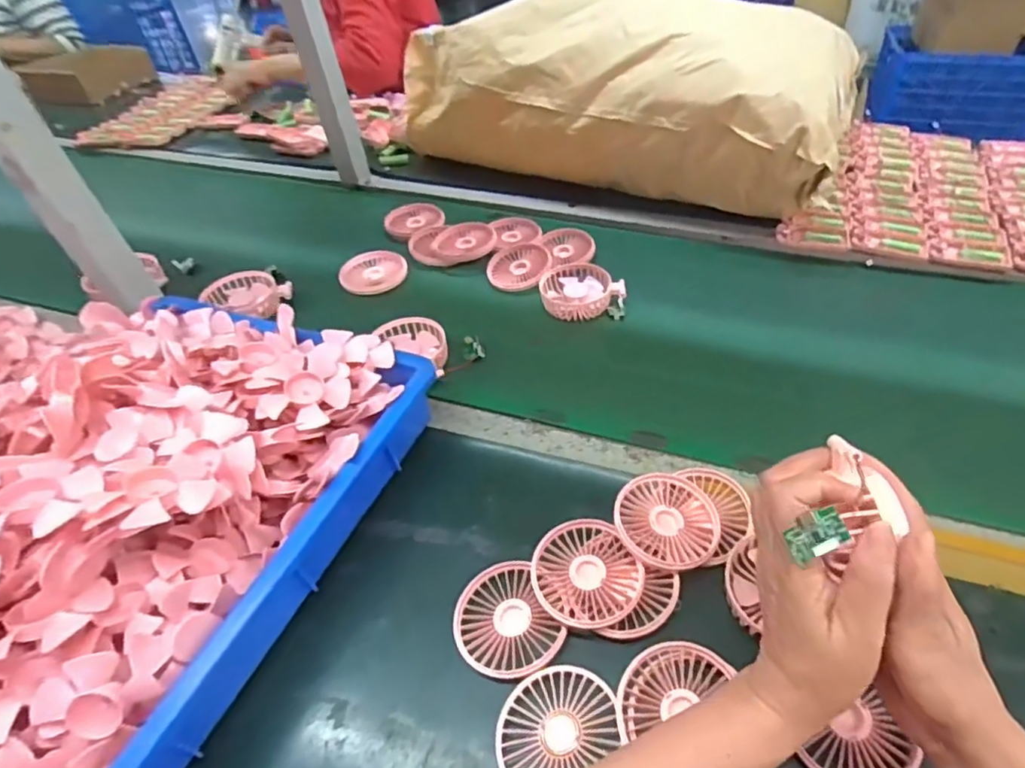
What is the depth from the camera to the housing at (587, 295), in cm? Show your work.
Opposite edges: (538, 290), (626, 290)
True span across the line of sight ≈ 11.1 cm
Apparent span = 626 - 538 = 88 px
Focal length ≈ 580 px
Depth = focal length · true span / apparent span = 580 · 11.1 / 88 = 73.2 cm
